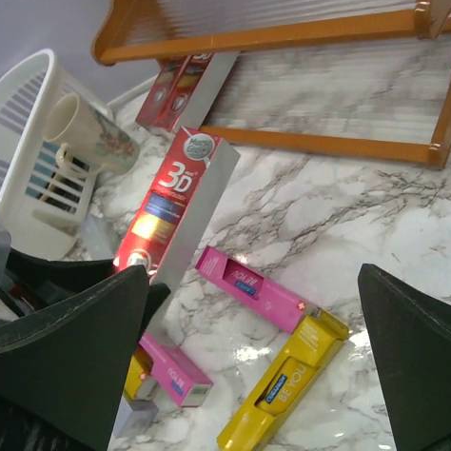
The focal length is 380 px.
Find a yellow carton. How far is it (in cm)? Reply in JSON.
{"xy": [319, 336], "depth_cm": 36.1}
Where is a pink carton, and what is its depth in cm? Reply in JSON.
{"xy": [275, 303], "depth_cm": 40.1}
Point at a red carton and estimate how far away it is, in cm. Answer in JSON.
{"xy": [188, 84], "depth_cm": 58.0}
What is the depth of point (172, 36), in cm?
48.3
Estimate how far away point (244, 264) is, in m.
0.461
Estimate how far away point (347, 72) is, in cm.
50.6
